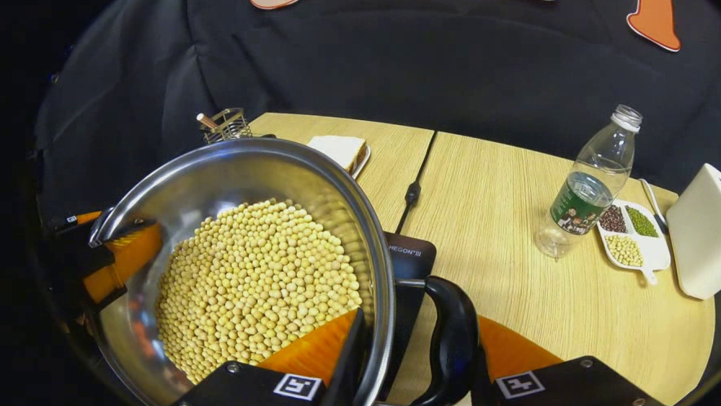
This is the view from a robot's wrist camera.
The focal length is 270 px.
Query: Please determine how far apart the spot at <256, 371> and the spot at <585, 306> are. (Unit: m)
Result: 0.303 metres
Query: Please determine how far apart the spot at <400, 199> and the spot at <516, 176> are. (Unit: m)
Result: 0.204 metres
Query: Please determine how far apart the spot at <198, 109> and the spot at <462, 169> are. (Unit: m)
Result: 0.873 metres
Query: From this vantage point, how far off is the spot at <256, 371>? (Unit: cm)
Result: 6.7 centimetres
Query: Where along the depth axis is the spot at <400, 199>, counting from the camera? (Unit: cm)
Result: 37.6 centimetres
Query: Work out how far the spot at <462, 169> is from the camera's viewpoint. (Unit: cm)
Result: 41.2 centimetres
